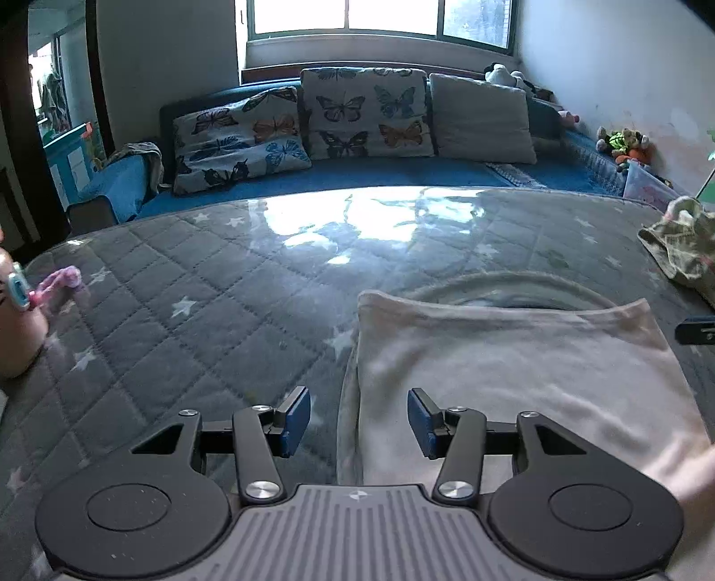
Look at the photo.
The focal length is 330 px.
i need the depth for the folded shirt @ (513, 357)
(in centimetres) 21.4 centimetres
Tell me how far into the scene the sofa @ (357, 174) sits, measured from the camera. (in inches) 49.9 inches
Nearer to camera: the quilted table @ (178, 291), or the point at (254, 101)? the quilted table @ (178, 291)
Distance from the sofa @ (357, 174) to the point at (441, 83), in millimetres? 735 millimetres
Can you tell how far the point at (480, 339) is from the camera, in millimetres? 224 millimetres
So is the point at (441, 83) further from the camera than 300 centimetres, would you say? nope
